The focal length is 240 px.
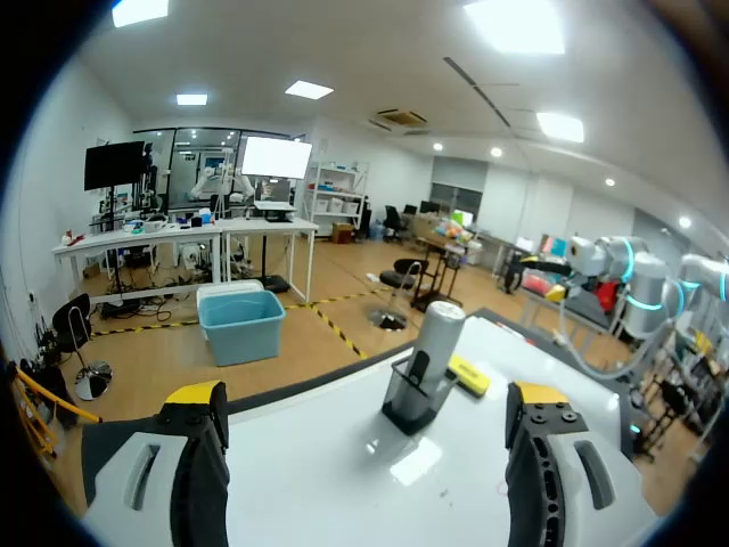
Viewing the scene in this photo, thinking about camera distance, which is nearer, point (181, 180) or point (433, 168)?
point (181, 180)

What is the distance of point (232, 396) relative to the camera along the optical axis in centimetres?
106.6

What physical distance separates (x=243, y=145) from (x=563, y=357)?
19.460ft

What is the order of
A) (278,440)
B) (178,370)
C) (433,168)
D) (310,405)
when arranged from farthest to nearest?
(433,168)
(178,370)
(310,405)
(278,440)

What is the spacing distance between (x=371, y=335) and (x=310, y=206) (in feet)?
10.996

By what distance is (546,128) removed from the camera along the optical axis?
2049mm

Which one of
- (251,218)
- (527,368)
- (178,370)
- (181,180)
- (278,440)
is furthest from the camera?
(181,180)

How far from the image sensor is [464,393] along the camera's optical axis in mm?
404

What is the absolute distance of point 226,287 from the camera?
151.5 centimetres

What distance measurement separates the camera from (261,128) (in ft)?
13.713

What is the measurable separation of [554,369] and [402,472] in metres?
0.528

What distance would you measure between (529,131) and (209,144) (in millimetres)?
6043

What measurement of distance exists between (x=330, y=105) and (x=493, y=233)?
4.059 meters

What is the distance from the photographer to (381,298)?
2.653 metres

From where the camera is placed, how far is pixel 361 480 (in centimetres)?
22.6

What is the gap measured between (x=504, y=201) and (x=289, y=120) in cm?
496.6

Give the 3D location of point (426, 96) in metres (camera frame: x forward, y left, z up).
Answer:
(2.462, -0.755, 2.487)

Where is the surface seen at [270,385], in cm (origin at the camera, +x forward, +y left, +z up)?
(122.4, 57.7, -60.2)

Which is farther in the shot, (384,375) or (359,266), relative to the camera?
(359,266)

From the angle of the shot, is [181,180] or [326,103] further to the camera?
[181,180]

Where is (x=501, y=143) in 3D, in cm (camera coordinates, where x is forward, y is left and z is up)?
(317.6, -225.0, 237.8)

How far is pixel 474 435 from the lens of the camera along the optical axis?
1.009 ft

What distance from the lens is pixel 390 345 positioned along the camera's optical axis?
1.858m
